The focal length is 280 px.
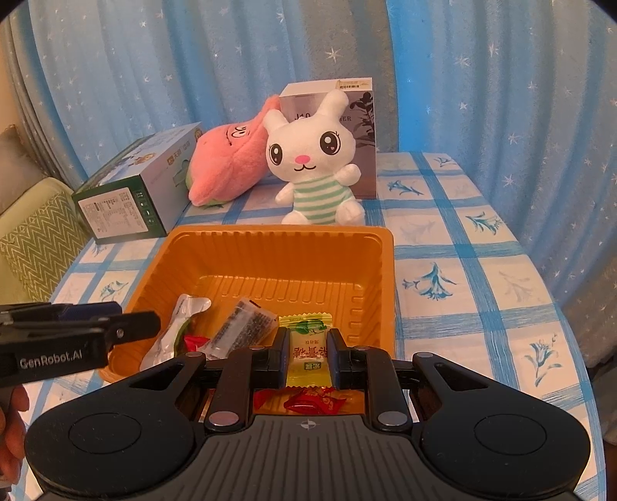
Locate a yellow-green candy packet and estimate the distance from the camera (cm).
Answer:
(307, 355), 13.6 cm

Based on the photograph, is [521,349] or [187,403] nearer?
[187,403]

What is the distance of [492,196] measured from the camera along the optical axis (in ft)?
1.921

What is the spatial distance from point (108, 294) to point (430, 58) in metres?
0.752

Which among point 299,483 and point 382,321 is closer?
point 299,483

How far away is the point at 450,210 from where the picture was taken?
1.361 feet

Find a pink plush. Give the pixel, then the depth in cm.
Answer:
(231, 158), 44.7 cm

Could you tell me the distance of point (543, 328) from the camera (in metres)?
0.248

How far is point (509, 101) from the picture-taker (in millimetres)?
412

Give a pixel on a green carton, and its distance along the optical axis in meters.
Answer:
(138,189), 0.402 meters

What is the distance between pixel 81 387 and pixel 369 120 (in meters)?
0.548

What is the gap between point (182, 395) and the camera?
0.066 m

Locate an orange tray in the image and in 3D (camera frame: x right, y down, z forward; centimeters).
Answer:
(277, 247), at (-3.5, -2.2, 32.8)

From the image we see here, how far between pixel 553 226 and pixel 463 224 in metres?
0.446

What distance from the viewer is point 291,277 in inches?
13.79

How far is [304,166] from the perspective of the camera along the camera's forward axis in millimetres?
352

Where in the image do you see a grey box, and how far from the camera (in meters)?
(354, 116), 0.364 meters

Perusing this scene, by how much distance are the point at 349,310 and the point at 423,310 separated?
0.272 ft

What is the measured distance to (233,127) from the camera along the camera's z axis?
464 mm

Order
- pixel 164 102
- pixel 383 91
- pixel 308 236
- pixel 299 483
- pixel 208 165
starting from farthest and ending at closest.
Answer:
pixel 164 102
pixel 383 91
pixel 208 165
pixel 308 236
pixel 299 483

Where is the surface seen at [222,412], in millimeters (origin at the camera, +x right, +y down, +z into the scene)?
(-20, 33, 58)

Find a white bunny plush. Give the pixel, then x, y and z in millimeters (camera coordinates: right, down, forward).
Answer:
[316, 162], at (10, -131, 346)

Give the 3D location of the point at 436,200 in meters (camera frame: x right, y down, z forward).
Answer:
(0.214, -0.111, 0.439)
